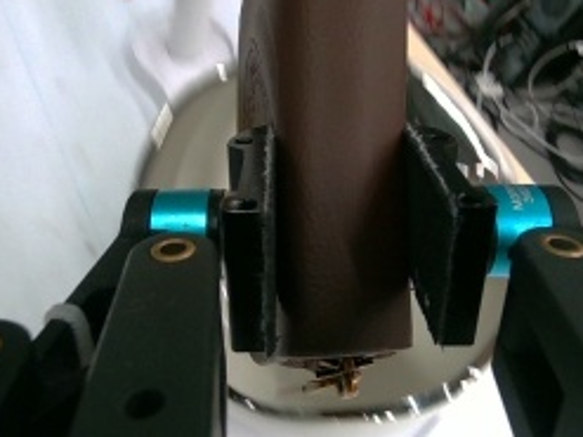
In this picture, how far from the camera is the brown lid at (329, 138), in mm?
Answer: About 100 mm.
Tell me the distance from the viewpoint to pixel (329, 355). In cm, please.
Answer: That's 10.5 cm.
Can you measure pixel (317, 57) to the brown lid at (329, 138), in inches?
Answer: They're about 0.6 in apart.
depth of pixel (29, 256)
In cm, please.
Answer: Its depth is about 21.7 cm.
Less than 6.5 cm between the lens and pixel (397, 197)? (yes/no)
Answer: No
